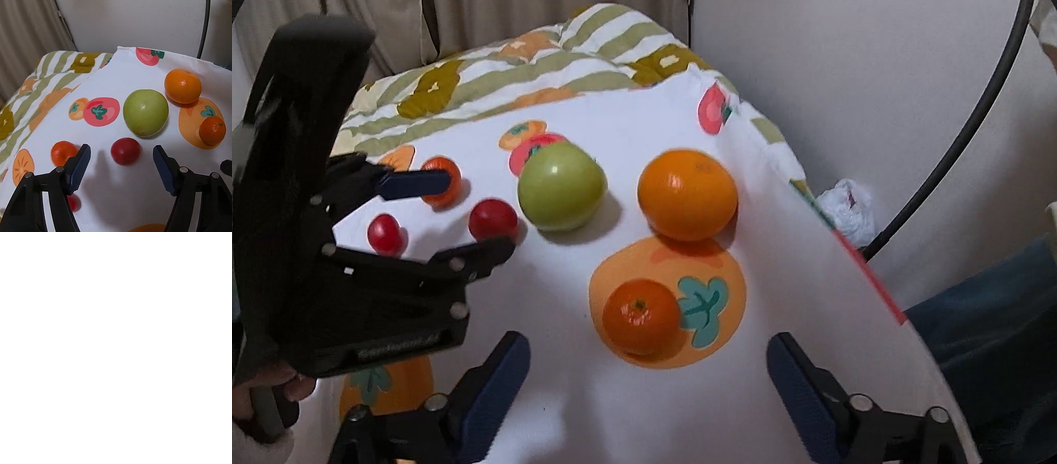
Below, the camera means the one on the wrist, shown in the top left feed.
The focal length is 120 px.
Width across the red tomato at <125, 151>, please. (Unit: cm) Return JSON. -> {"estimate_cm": 3.2}
